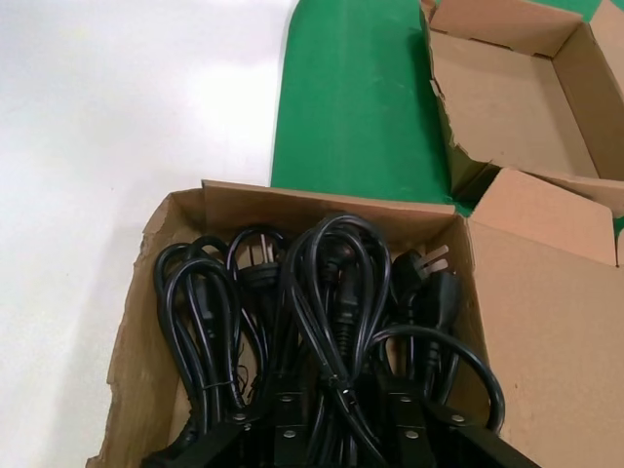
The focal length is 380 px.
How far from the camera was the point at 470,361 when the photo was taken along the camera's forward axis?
0.198m

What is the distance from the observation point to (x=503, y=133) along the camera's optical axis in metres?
0.400

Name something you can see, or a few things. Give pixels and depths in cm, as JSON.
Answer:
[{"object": "full box", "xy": [156, 284], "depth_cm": 23.1}]

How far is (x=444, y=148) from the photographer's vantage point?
37.3cm

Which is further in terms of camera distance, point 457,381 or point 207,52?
point 207,52

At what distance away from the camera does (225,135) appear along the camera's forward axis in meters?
0.332

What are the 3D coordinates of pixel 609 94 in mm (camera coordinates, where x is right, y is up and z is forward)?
(313, 151, 400)

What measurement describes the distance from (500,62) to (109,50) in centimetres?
42.8

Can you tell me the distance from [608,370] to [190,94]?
1.312 feet

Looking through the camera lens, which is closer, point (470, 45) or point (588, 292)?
point (588, 292)

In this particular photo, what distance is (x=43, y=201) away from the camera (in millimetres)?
274

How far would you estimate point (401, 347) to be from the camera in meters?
0.258

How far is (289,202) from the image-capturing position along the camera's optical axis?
0.833 feet

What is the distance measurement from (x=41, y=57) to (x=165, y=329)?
0.933 ft

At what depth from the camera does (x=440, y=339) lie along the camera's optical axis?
0.205m

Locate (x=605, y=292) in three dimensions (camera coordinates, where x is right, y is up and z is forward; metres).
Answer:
(0.239, -0.046, 0.309)

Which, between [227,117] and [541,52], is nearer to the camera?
[227,117]

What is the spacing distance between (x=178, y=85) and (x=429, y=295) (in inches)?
11.18
